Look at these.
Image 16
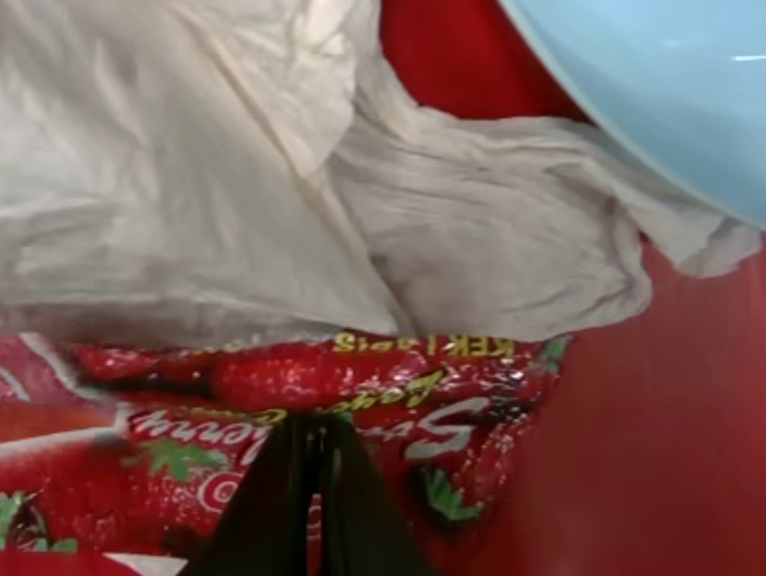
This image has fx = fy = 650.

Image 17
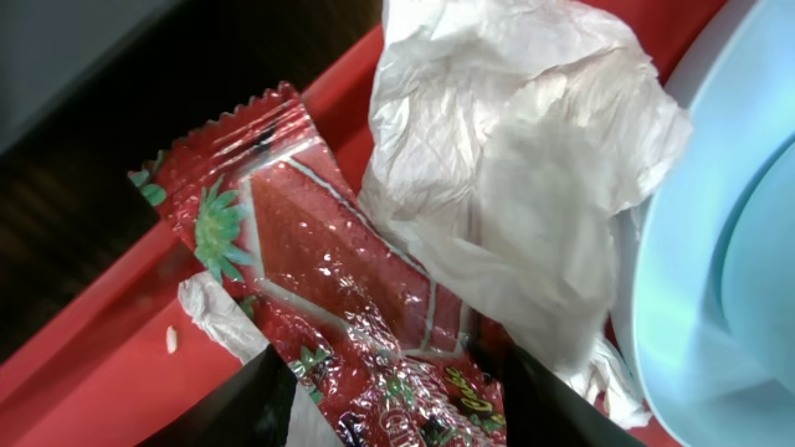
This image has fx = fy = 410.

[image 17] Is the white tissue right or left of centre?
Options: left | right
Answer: right
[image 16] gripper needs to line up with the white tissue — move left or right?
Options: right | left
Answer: left
